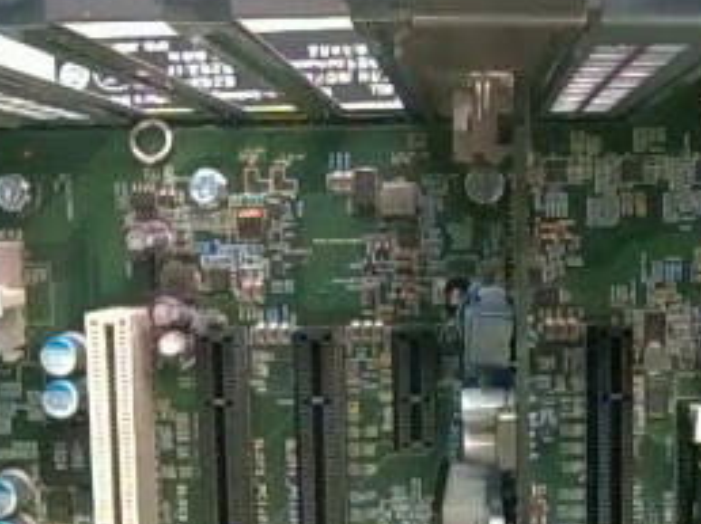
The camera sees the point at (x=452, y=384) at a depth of 0.226 meters.
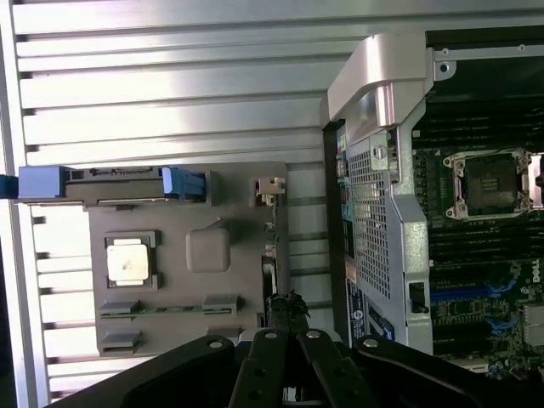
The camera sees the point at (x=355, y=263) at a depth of 0.323 meters.
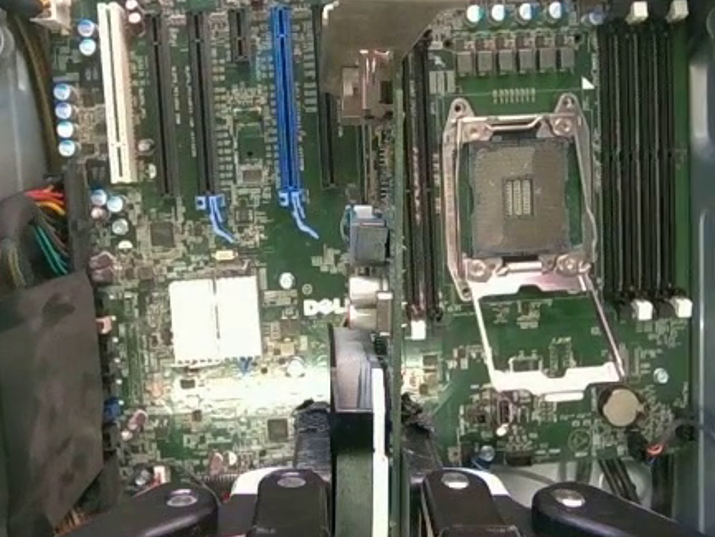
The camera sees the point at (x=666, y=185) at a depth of 0.337 meters.
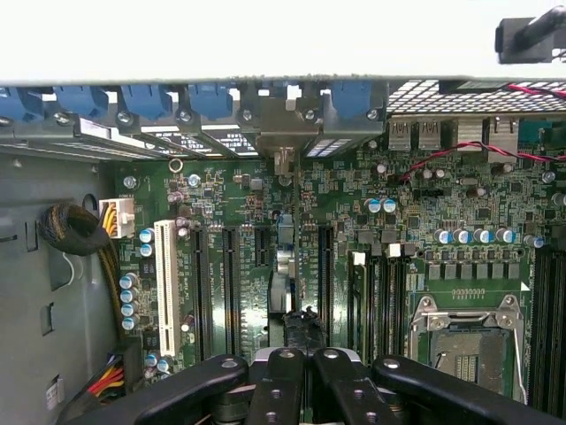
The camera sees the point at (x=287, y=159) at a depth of 0.169 meters.
